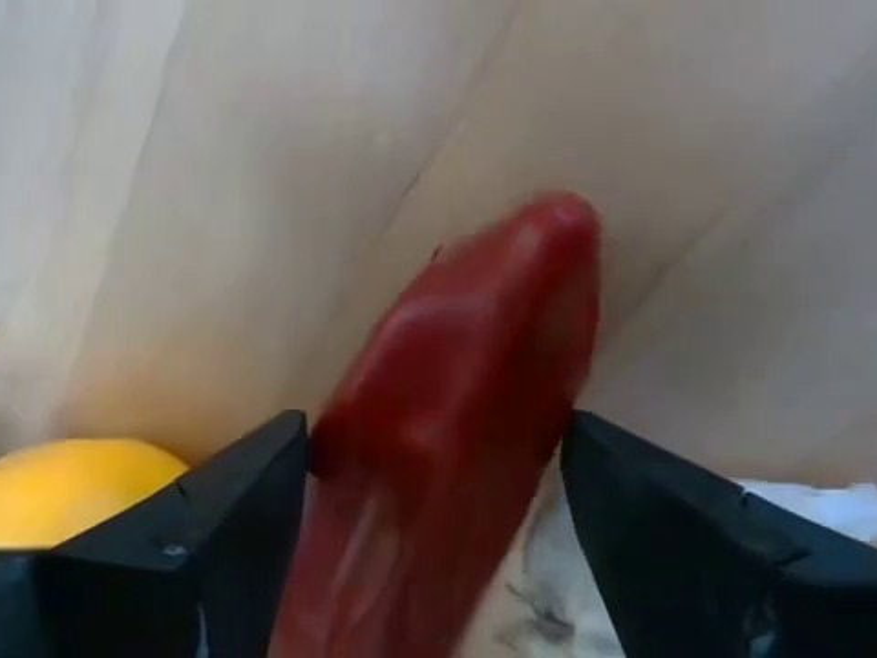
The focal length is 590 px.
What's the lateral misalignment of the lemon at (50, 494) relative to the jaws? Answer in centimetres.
left: 7.4 centimetres
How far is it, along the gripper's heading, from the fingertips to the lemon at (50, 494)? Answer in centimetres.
about 0.5 centimetres
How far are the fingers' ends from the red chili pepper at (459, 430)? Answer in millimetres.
about 17 millimetres
